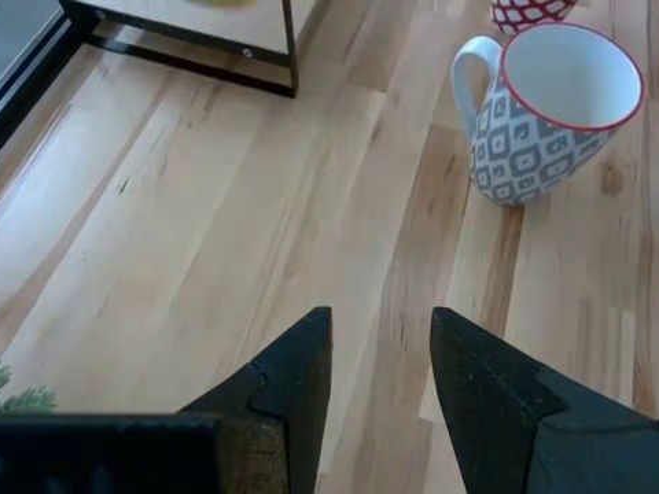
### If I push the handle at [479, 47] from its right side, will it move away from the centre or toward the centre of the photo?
toward the centre

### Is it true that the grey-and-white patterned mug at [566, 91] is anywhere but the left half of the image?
yes

